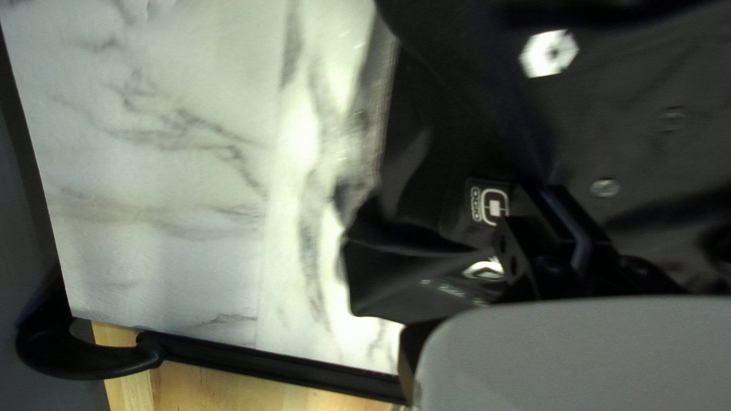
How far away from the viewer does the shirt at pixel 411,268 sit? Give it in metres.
0.267

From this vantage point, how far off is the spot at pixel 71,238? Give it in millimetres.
307

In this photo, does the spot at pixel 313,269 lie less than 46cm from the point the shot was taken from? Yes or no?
Yes

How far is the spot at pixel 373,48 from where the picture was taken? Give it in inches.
8.8

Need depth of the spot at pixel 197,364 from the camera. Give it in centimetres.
36.0

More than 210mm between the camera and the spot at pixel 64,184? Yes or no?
Yes

